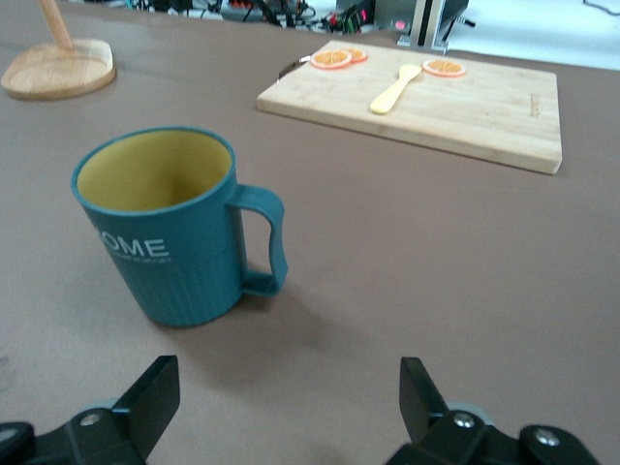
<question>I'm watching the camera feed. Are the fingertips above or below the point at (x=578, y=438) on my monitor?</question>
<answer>Above.</answer>
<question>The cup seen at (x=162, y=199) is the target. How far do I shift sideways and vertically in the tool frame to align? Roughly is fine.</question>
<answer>Left by 4 inches, up by 3 inches.</answer>
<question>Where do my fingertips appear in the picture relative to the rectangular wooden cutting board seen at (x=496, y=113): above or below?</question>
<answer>Below.</answer>
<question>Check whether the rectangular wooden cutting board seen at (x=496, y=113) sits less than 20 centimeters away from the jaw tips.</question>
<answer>No.</answer>
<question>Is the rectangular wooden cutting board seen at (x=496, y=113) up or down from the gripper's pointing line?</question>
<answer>Up.</answer>
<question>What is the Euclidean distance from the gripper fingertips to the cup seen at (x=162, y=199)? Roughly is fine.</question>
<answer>6 inches.</answer>
